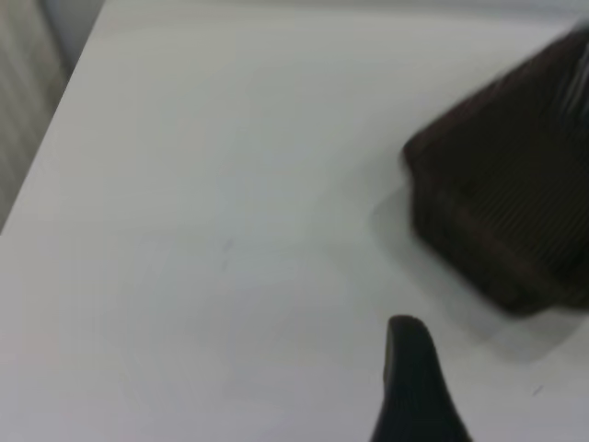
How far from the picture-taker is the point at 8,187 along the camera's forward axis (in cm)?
76.6

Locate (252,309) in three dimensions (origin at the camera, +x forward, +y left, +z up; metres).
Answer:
(0.495, 0.042, -0.072)

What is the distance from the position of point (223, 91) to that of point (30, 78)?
304mm

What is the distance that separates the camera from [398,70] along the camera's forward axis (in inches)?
26.63

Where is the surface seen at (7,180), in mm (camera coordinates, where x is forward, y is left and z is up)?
(764, 393, 63)

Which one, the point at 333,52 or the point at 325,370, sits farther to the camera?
the point at 333,52

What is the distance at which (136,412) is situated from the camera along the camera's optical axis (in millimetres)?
442

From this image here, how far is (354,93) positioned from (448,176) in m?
0.168

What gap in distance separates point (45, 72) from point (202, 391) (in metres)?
0.572

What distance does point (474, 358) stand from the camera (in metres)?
0.476

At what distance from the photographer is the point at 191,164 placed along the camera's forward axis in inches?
23.11

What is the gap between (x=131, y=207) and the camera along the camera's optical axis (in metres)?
0.553

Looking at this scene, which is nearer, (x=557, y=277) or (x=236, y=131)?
(x=557, y=277)

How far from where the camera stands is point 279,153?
60.0 centimetres

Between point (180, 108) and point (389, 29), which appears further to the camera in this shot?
point (389, 29)

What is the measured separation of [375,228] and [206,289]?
172 mm

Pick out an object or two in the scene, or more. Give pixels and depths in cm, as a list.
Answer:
- black basket [516,203]: 55.3 cm

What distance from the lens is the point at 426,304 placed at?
503 millimetres
